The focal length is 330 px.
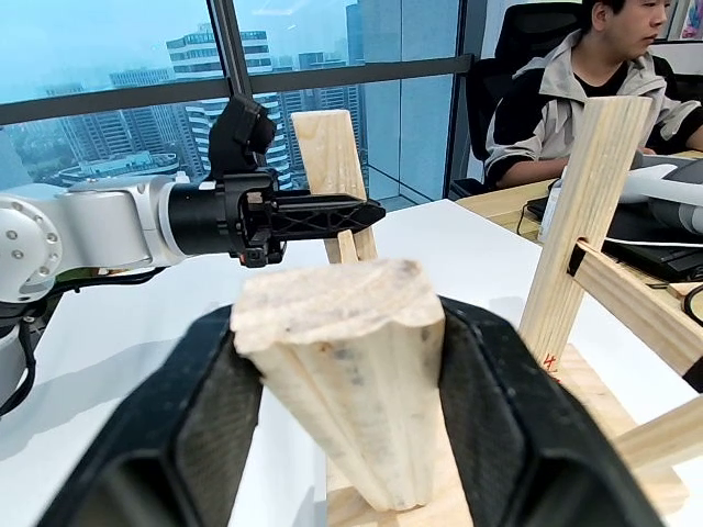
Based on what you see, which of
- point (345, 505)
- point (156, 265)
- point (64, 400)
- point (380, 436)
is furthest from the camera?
point (64, 400)

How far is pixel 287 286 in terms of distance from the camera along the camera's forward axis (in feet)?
0.259

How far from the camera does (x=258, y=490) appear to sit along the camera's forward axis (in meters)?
0.252

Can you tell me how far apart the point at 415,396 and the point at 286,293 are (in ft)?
0.148

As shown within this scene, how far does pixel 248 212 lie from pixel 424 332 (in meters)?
0.182

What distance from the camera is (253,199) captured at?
0.729 feet

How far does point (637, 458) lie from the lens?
0.571 ft

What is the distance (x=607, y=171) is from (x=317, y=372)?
0.783 ft

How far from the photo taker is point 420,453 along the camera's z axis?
122 mm

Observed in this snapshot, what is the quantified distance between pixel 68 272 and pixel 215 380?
256 millimetres

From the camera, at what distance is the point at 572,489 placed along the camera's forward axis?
0.049 m

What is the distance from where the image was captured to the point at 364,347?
7.2 cm

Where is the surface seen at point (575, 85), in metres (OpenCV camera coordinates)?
(0.629, -0.559, 0.938)

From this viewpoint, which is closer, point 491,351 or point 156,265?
point 491,351

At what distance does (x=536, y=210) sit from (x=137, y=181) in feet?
2.085

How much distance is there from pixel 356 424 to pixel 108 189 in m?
0.212

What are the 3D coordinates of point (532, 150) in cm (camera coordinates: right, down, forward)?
(54.2, -39.8, 100.4)

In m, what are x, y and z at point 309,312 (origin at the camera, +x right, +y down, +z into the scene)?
(-0.009, 0.006, 0.073)

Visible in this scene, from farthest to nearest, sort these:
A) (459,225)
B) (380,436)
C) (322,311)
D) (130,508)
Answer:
(459,225) > (380,436) > (322,311) > (130,508)

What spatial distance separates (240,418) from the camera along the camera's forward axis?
72mm

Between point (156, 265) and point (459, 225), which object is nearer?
point (156, 265)

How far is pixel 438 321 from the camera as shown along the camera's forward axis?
71 millimetres

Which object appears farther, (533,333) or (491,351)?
(533,333)
